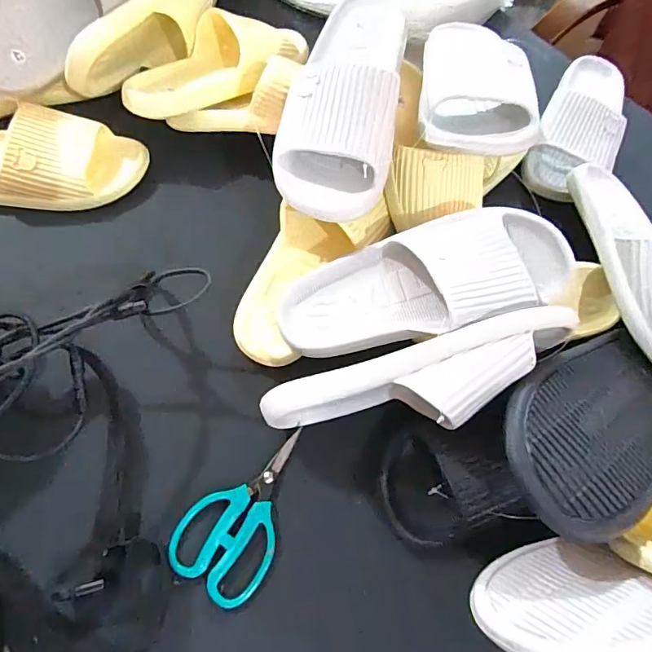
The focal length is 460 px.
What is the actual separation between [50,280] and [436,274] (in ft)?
1.393

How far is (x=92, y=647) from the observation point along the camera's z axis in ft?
1.174

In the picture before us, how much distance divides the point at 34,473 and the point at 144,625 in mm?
162

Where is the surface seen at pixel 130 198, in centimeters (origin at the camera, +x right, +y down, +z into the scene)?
(-23.1, -15.1, 54.7)

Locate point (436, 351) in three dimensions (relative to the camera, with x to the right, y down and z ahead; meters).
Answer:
(0.086, 0.020, 0.361)

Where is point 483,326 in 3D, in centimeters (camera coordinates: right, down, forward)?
(12.3, 0.0, 35.9)

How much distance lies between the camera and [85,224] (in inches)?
20.83

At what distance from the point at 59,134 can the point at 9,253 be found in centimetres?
14.6

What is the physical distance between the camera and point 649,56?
43.09 inches

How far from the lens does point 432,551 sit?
40.3 cm

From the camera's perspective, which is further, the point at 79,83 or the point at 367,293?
the point at 79,83

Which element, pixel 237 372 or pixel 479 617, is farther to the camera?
pixel 237 372

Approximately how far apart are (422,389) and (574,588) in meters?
0.160

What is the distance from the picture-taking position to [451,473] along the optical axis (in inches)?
15.63

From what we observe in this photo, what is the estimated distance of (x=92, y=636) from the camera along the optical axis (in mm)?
360

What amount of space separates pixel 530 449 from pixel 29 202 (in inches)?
22.13

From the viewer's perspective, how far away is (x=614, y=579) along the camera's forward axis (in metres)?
0.313

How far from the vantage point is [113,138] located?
1.810ft

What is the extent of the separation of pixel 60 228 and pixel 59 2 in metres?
0.246

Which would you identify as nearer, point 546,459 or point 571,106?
point 546,459

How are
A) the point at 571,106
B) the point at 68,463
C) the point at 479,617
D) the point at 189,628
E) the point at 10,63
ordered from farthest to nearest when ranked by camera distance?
the point at 571,106, the point at 10,63, the point at 68,463, the point at 189,628, the point at 479,617

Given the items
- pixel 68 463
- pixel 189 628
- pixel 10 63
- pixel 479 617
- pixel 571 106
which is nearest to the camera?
pixel 479 617

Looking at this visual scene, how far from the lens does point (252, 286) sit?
0.466 metres
